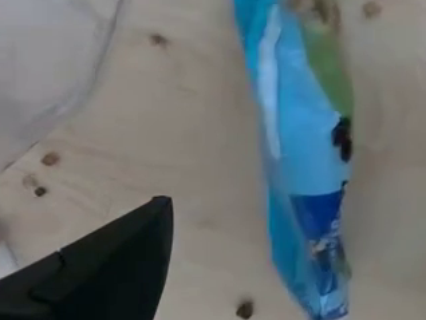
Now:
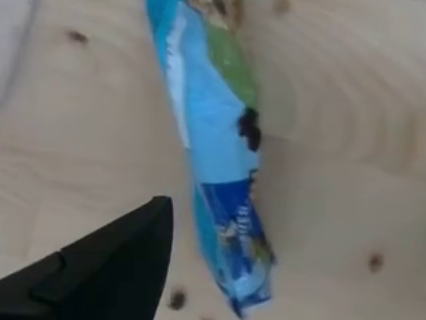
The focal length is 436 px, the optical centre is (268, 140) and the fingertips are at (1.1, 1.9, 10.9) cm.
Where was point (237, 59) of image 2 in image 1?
[337, 67]
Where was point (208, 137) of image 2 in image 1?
[300, 146]
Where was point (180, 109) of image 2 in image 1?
[271, 116]
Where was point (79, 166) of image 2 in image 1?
[156, 172]
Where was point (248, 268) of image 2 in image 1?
[334, 283]
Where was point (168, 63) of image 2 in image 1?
[259, 69]
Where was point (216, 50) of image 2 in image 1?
[314, 56]
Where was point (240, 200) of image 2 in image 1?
[333, 214]
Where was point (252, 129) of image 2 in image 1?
[345, 139]
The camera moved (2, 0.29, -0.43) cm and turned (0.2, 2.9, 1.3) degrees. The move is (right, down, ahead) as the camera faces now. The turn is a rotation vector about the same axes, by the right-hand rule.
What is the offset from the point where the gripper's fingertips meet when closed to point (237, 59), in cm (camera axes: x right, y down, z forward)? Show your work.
In image 1: (337, 67)
Lens distortion: small
Without the rotation = (337, 67) rotated by (-0.2, -2.9, -1.3) degrees = (313, 68)
Shift in x = 313 − 237 = 76 px
Pixels from centre = 313 − 268 = 45 px
Depth = (focal length × move right − pixels from centre × move ahead) ÷ shift = (436 × 2 − 45 × (-0.43)) ÷ 76 = (872 − (-19.35)) ÷ 76 = 891.35 ÷ 76 = 11.7 cm
Right of the camera = (x − centre x) × depth ÷ focal length = (237 − 268) × 11.7 ÷ 436 = -0.8 cm
Down from the camera = (y − centre y) × depth ÷ focal length = (59 − 140) × 11.7 ÷ 436 = -2.2 cm
From the fingertips = (right, down, depth) − fingertips = (-0.8, -2.2, 11.7) − (1.1, 1.9, 10.9) = (-1.9, -4.1, 0.8) cm
If I closed now, would that point be between the fingertips? no
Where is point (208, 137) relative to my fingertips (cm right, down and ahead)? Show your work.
In image 1: (300, 146)
Lens distortion: small
Without the rotation = (300, 146) rotated by (-0.2, -2.9, -1.3) degrees = (278, 147)
Shift in x = 278 − 208 = 70 px
Pixels from centre = 278 − 268 = 10 px
Depth = (focal length × move right − pixels from centre × move ahead) ÷ shift = (436 × 2 − 10 × (-0.43)) ÷ 70 = (872 − (-4.3)) ÷ 70 = 876.3 ÷ 70 = 12.5 cm
Right of the camera = (x − centre x) × depth ÷ focal length = (208 − 268) × 12.5 ÷ 436 = -1.7 cm
Down from the camera = (y − centre y) × depth ÷ focal length = (137 − 140) × 12.5 ÷ 436 = -0.1 cm
From the fingertips = (right, down, depth) − fingertips = (-1.7, -0.1, 12.5) − (1.1, 1.9, 10.9) = (-2.8, -2.0, 1.6) cm
If I closed now, would that point be between the fingertips? no
